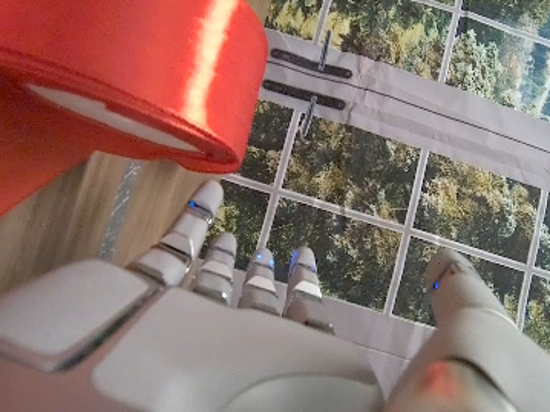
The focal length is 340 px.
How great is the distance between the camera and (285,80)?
1.704ft

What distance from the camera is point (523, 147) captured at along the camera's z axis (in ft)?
1.599

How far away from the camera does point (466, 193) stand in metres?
0.481

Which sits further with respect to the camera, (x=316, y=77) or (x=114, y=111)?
(x=316, y=77)

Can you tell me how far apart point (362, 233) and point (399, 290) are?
9.2 cm

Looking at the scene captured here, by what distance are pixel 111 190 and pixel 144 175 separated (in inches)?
1.62

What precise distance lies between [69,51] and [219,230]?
411mm

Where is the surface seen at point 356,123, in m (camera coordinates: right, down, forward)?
(0.122, -0.112, 0.500)

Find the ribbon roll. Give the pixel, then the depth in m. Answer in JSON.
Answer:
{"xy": [112, 40], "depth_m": 0.091}

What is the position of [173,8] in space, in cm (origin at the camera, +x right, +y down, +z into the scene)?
(-2.6, -4.7, 9.6)

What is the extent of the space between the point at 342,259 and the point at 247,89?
0.390 meters

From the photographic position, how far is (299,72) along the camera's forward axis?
519 millimetres

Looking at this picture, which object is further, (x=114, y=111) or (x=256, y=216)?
(x=256, y=216)

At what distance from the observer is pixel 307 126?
50.7 cm

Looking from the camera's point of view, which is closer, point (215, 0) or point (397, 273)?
point (215, 0)

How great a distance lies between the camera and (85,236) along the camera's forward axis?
205mm

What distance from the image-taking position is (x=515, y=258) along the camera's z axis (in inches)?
18.44

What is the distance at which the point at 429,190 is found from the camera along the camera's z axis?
0.483 m
